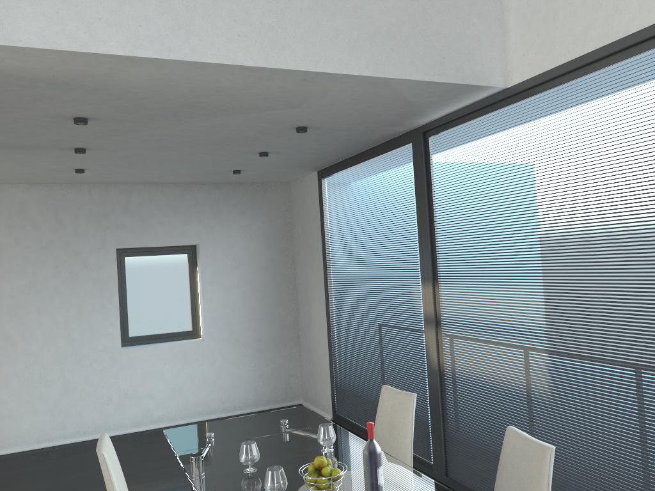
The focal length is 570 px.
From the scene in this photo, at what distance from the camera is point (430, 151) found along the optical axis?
4263mm

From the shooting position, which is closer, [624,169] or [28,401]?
[624,169]

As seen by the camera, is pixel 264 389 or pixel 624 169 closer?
pixel 624 169

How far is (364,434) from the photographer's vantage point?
5.44m

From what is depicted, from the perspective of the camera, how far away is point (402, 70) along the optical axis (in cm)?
315

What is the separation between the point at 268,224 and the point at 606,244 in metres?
4.53

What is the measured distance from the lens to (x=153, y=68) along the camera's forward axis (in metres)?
2.74

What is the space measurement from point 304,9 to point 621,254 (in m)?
2.02

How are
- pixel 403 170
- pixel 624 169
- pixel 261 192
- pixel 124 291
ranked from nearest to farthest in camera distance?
pixel 624 169, pixel 403 170, pixel 124 291, pixel 261 192

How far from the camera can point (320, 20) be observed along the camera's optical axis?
2.96m

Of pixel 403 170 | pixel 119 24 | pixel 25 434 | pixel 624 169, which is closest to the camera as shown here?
pixel 119 24

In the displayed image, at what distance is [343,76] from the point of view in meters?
3.04

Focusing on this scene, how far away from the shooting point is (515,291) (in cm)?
346

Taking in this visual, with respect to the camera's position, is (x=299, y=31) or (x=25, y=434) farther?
(x=25, y=434)

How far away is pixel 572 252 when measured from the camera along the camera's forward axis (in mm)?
3043

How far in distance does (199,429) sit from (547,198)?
2476 mm

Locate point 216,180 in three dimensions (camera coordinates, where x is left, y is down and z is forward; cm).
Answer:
(125, -73, 641)

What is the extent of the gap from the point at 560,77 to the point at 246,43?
1.70 metres

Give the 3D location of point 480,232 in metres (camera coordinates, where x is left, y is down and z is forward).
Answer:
(-1.02, -0.09, 3.79)

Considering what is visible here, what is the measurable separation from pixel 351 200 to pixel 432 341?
1748 millimetres

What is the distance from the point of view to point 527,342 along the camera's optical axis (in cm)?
341

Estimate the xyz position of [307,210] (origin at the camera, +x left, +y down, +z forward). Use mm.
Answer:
(223, -406, 6483)

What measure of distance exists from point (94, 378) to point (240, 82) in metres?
4.26
